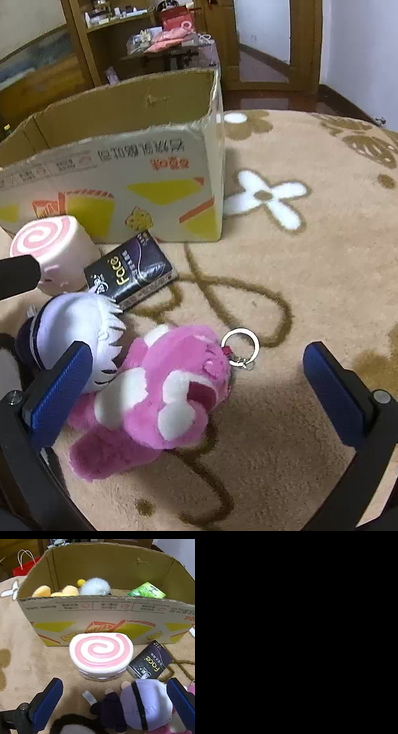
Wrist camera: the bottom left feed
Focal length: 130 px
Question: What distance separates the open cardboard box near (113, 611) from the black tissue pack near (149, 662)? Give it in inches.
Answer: About 3.7 inches apart.

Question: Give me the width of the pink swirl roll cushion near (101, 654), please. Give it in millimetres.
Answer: 74 millimetres wide.

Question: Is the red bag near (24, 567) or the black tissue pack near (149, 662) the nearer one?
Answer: The black tissue pack is closest.

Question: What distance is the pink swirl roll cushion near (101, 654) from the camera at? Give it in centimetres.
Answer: Looks like 14.5 centimetres.

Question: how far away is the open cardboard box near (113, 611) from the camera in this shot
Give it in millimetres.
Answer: About 130 millimetres.

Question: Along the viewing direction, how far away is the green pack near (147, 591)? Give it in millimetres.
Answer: I'd estimate 232 millimetres.

